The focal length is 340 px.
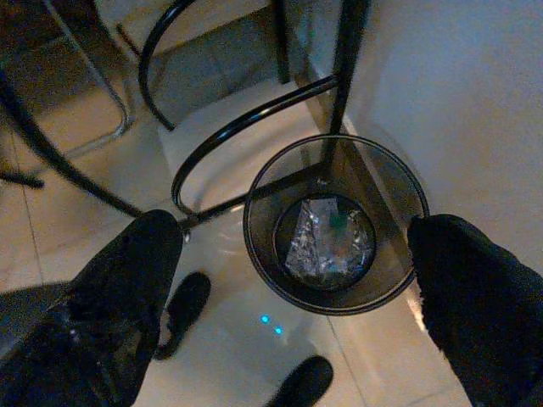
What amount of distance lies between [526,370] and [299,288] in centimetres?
53.5

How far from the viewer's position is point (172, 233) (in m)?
0.095

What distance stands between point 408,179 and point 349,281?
0.236 metres

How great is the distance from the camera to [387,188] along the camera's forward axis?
0.566 m

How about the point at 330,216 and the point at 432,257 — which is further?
the point at 330,216

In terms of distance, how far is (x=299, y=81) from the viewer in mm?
770

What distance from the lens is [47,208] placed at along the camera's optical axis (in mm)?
804

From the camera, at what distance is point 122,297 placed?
0.069 m

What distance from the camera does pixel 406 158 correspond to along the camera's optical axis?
0.494 metres

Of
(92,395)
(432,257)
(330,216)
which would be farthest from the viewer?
(330,216)

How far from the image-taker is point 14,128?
0.313m

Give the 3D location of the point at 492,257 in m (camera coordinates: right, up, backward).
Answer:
(0.047, -0.012, -0.073)

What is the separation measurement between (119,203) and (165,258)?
465 millimetres

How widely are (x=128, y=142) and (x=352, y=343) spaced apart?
0.653 metres

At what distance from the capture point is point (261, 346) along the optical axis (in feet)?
2.165

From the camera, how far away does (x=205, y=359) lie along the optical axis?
26.20 inches

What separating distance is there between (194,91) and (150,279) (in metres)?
0.805

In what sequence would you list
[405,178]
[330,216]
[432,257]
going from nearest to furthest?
1. [432,257]
2. [405,178]
3. [330,216]

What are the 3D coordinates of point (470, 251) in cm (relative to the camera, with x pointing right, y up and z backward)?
(4.5, -1.2, -7.8)

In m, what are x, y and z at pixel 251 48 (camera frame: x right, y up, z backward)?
(-0.049, 0.367, -0.834)

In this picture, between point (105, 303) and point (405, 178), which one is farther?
point (405, 178)

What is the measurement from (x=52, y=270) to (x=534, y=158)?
2.839 ft
